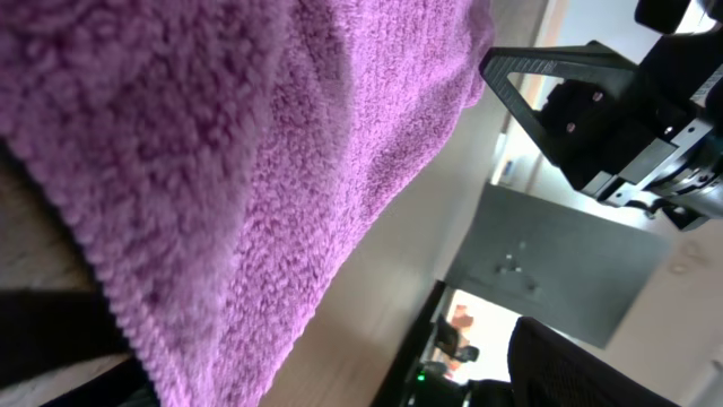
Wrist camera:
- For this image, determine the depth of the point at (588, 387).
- It's about 63 millimetres away.
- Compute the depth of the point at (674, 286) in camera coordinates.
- It's about 2816 millimetres away.
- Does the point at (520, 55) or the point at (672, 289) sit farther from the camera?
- The point at (672, 289) lies farther out.
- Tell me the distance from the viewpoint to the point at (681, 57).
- 203 millimetres from the camera.
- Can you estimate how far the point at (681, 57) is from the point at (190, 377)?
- 276 millimetres or so.
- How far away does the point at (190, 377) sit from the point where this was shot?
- It's 79 millimetres away.
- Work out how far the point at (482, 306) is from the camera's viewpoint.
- I'd say 3487 millimetres.
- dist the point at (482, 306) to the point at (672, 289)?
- My estimate is 1468 millimetres.
